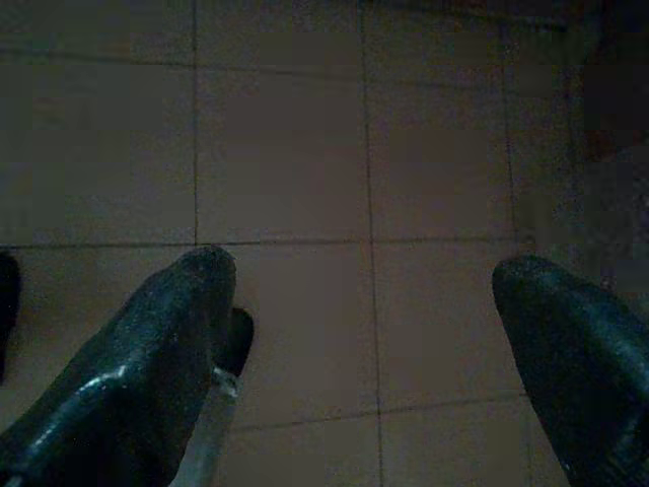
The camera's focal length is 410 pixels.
Query: Depth-wise, pixel (x=502, y=286) or pixel (x=590, y=381): which comes first?
Result: Pixel (x=590, y=381)
Query: What depth does the camera see pixel (x=228, y=87) at? No need to be exact.
Result: 28 in
Query: Say the depth of pixel (x=191, y=105). No need to be exact.
Result: 27 in
Query: Report the depth value at pixel (x=299, y=468). No need to be exact.
Result: 27 in
